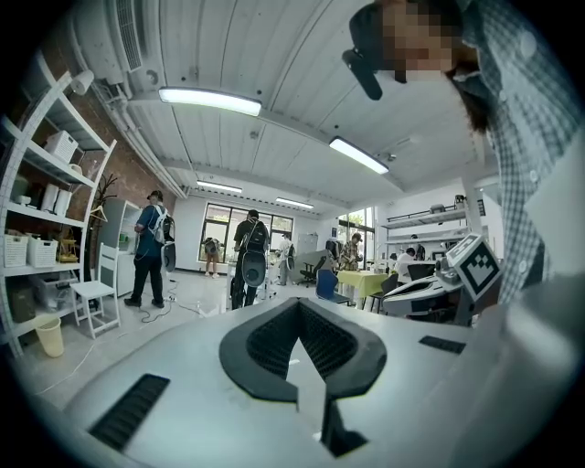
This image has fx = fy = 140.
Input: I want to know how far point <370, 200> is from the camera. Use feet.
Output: about 12.4 ft
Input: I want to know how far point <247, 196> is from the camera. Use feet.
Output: about 15.4 ft
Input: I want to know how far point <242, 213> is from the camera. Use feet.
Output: about 16.2 ft
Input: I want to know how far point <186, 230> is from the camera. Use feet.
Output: about 13.0 ft
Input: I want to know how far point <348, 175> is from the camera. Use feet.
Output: about 9.5 ft
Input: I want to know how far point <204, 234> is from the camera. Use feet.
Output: about 14.1 ft
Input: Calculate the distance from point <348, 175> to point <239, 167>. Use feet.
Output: about 8.3 ft
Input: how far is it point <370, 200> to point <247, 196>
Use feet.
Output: about 13.4 ft
